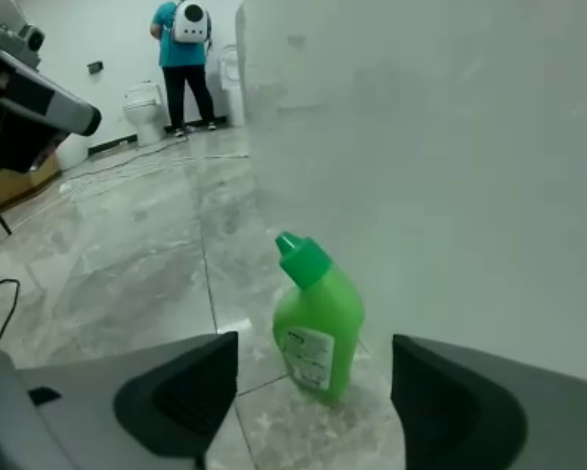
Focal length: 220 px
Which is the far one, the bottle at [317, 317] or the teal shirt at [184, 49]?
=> the teal shirt
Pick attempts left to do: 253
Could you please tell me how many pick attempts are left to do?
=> 253 pick attempts
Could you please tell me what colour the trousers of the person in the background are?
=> Black
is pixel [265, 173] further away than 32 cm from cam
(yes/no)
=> yes
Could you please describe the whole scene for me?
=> A green bottle with a label stands tilted on a shiny tiled floor, between the two dark-tipped fingers of a gripper and beside a large pale surface. In the background, a person wearing a backpack stands facing away near white toilets. Cables run across the floor, and part of some dark and grey equipment is visible at the left.
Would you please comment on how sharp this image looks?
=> The image is somewhat soft, with little fine detail in the background.
